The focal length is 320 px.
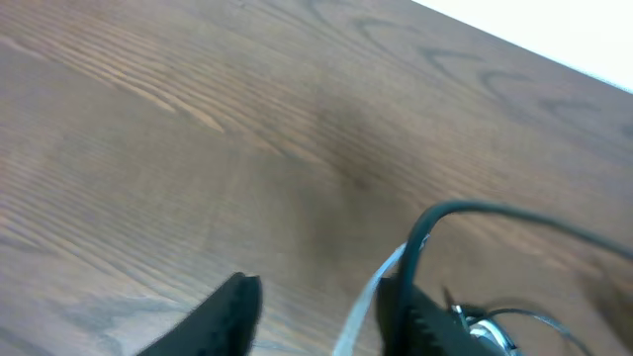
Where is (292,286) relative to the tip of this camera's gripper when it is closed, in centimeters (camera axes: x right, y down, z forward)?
(-2.6, 7.5, 22.8)

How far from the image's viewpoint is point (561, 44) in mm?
507

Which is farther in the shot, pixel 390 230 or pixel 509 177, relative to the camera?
pixel 509 177

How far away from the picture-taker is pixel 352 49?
46.2cm

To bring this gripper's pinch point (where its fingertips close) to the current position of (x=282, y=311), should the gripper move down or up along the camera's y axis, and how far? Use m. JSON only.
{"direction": "down", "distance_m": 0.097}

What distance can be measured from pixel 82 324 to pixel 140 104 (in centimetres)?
23.3

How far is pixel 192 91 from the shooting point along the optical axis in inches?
15.27

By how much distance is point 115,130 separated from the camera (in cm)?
35.1

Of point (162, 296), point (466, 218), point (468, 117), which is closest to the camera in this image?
point (162, 296)

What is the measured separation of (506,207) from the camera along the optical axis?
0.406 metres

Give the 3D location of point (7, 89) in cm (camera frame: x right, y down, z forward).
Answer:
(-33.9, -9.7, 34.7)

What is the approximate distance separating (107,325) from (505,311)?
0.402 meters

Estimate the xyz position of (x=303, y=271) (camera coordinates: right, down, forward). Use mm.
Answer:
(-16, 96, 330)

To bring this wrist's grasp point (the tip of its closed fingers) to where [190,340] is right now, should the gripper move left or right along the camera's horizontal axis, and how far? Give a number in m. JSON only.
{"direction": "left", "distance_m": 0.023}

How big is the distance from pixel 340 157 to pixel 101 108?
278 mm

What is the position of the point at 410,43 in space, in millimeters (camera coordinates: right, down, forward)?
(140, -207, 488)

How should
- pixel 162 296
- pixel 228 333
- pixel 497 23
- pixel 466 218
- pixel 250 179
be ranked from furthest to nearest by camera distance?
pixel 497 23 > pixel 466 218 > pixel 250 179 > pixel 162 296 > pixel 228 333

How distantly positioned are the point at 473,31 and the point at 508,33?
55 mm

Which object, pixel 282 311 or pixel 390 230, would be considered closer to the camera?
pixel 282 311

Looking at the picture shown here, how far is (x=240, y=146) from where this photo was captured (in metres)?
0.371

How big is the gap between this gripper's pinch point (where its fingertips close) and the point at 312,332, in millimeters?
244

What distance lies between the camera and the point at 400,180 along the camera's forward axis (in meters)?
0.393

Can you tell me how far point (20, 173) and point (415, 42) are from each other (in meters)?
0.521

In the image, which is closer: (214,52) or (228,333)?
(228,333)

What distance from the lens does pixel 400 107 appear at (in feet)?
1.433

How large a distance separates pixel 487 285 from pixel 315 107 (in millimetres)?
292

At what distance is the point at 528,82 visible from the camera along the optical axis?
50.3cm
